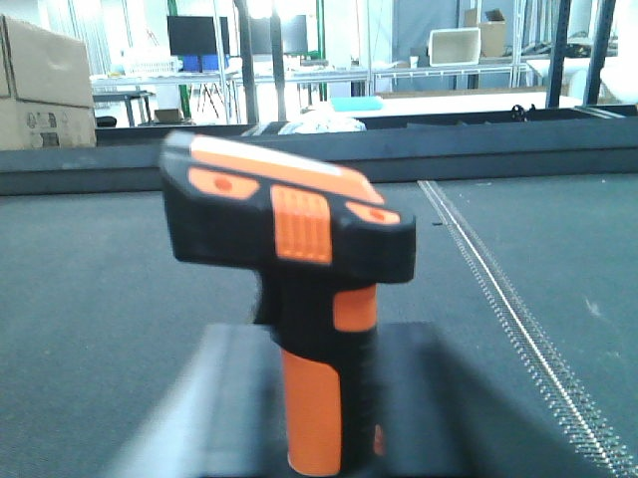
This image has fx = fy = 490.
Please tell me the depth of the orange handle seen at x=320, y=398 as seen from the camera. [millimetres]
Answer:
I'd estimate 178 millimetres.
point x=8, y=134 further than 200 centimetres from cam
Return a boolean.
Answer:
false
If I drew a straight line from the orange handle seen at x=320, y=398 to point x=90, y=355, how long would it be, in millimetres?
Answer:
approx 282 millimetres
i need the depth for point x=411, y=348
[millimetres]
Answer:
Somewhere near 101 millimetres.
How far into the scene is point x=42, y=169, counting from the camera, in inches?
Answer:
The camera is 33.1 inches from point x=42, y=169.
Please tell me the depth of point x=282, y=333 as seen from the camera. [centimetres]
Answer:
It's 21.5 centimetres away.
